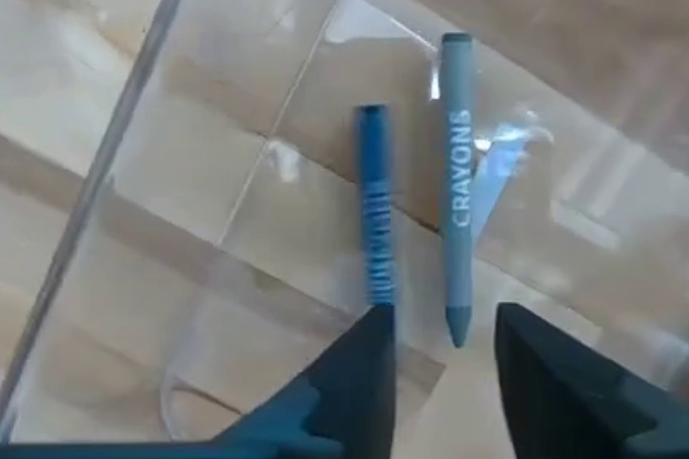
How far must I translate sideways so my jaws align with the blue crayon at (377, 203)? 1.7 cm left
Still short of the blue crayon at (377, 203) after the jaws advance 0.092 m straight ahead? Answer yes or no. no
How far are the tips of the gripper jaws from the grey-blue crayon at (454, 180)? 5.9 cm
